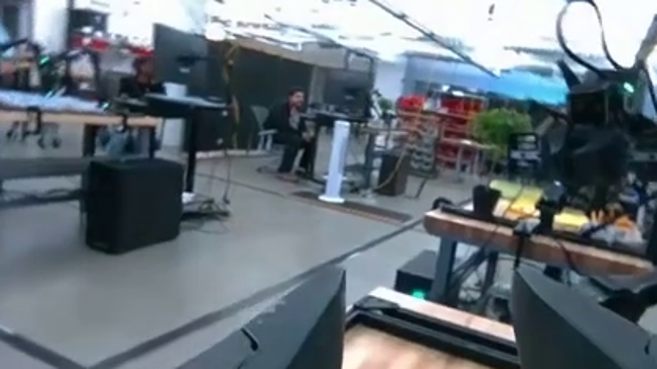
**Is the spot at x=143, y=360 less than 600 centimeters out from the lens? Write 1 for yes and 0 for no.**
1

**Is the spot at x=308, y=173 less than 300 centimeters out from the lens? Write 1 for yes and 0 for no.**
0

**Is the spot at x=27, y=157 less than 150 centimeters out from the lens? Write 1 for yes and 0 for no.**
0

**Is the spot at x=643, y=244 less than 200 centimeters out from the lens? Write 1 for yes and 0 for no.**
1

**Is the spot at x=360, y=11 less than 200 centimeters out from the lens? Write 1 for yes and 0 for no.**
0

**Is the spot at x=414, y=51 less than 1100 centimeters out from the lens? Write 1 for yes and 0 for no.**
1

